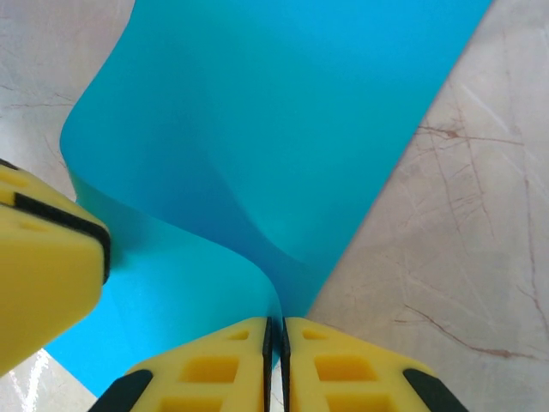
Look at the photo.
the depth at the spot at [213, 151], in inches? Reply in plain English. From where the picture was taken, the spot at [213, 151] is about 4.0in away.
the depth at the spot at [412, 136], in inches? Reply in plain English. From where the picture was taken, the spot at [412, 136] is about 3.2in away.
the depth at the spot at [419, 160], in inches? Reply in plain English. From where the picture was taken, the spot at [419, 160] is about 3.2in away.
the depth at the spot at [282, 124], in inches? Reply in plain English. From where the picture was taken, the spot at [282, 124] is about 3.6in away.
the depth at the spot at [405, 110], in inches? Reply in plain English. From where the picture was taken, the spot at [405, 110] is about 3.2in away.
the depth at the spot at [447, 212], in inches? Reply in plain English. From where the picture was taken, the spot at [447, 212] is about 3.2in away.
